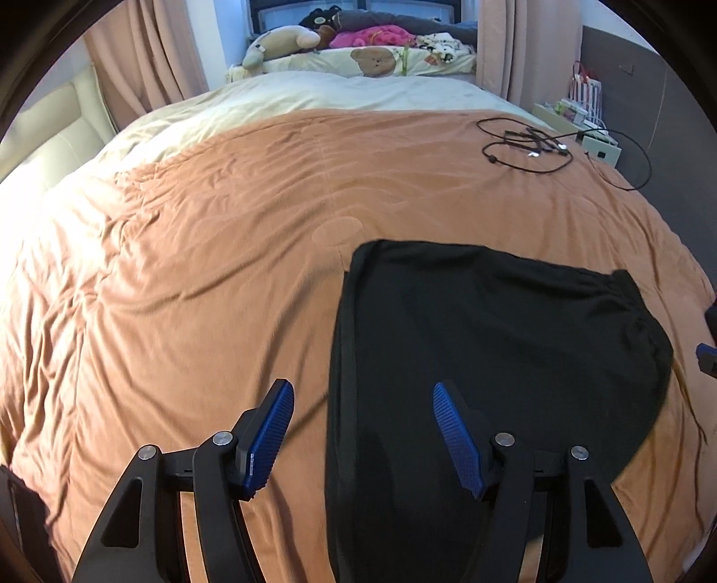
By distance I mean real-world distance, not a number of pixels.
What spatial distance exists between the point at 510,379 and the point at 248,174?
44.9 cm

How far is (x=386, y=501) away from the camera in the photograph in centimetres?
14.5

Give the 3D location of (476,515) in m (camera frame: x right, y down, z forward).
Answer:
(0.075, 0.132, 0.131)

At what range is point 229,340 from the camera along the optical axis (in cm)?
22.0

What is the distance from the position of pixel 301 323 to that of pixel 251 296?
0.06 meters

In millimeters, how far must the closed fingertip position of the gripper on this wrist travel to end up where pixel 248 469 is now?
73

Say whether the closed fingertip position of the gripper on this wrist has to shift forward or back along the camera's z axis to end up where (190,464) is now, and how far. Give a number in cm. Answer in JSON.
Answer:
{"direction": "back", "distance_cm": 6.7}

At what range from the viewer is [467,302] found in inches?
8.82

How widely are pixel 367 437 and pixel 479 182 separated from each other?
35.2 cm

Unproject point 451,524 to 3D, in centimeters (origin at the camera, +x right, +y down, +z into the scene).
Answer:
(5.9, 13.6, 13.0)

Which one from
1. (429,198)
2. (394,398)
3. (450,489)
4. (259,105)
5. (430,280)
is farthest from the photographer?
(259,105)

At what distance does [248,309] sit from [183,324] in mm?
72

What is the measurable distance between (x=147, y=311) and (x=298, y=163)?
308mm

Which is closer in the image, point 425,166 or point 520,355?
point 520,355

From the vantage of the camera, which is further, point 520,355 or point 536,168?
point 536,168

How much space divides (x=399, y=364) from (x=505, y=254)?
152 millimetres

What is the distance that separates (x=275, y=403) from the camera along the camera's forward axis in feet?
0.31

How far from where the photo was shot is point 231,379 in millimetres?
200

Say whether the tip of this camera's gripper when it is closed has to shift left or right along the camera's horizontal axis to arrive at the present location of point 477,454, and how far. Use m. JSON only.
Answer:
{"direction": "right", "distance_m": 0.034}

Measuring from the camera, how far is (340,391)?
194 millimetres

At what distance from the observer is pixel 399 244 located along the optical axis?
255mm

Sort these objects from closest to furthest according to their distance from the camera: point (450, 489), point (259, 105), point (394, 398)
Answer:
point (450, 489) → point (394, 398) → point (259, 105)

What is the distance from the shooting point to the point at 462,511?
5.31 inches

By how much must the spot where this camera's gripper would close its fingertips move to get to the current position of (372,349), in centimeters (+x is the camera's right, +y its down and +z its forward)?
(1.0, -0.6, 7.7)

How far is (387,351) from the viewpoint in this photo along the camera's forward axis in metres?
0.20

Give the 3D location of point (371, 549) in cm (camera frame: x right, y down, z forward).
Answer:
(0.8, 14.9, 12.6)

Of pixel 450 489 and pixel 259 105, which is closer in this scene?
pixel 450 489
